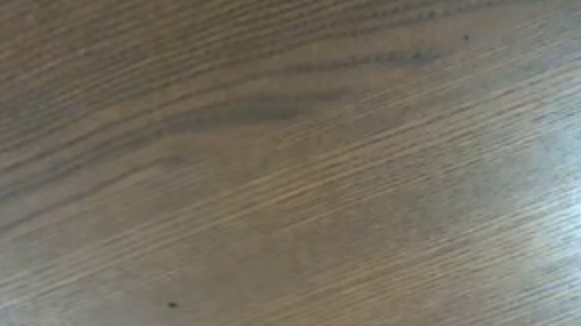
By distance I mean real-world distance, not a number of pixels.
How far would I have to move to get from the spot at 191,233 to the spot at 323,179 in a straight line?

0.053 m

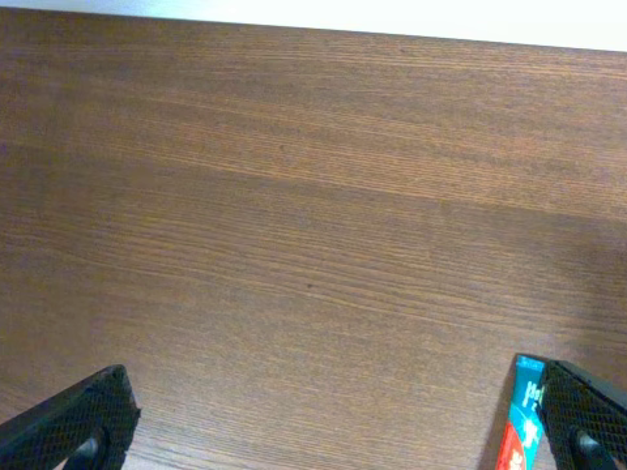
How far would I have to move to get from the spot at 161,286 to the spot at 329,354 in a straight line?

0.167 m

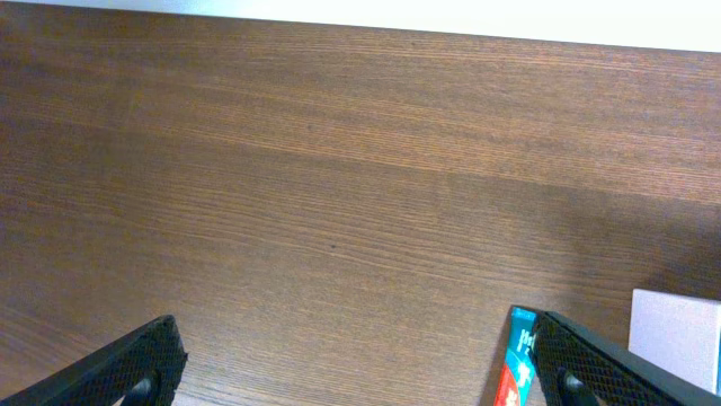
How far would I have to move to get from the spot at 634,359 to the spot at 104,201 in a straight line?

0.488 m

